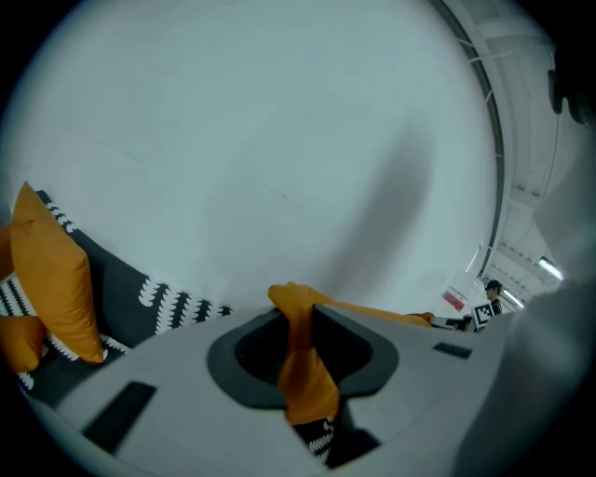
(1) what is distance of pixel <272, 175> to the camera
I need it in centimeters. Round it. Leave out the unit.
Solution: 27
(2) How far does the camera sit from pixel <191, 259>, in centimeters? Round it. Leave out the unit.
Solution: 30
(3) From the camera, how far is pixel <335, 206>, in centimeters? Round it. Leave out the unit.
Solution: 33
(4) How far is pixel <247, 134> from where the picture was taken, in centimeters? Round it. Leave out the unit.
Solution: 22
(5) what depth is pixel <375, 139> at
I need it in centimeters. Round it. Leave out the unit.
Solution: 28
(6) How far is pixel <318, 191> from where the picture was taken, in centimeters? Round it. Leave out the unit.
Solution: 31
